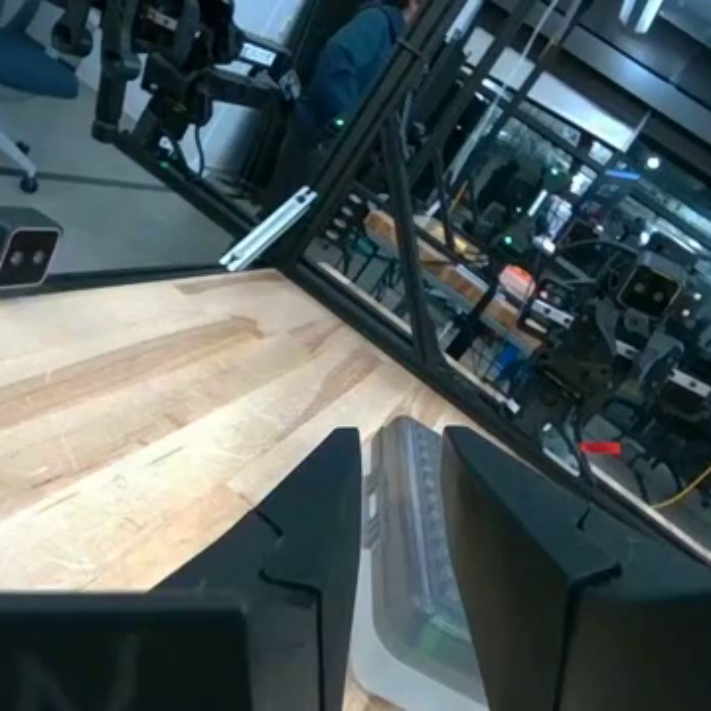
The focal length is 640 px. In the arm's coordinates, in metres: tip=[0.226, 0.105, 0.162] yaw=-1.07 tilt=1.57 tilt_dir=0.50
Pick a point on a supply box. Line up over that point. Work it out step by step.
Supply box: at (415, 544)
Where the gripper would land: below the image
Offset right in the image ≈ 0.102 m
Offset up in the image ≈ 0.194 m
Image right, in the arm's axes = (cos(yaw), sin(yaw)) = (cos(-1.07), sin(-1.07)) = (0.480, -0.877)
Image up, in the arm's axes = (-sin(yaw), cos(yaw)) = (0.877, 0.480)
Move = offset right · image right + offset up · image up = 0.102 · (0.480, -0.877) + 0.194 · (0.877, 0.480) = (0.219, 0.004) m
Target = tip + move = (0.226, 0.105) + (0.219, 0.004) = (0.445, 0.109) m
Distance to move = √(0.219² + 0.004²) = 0.219 m
Already lined up (within 0.02 m)? 0.219 ≥ 0.02, so no
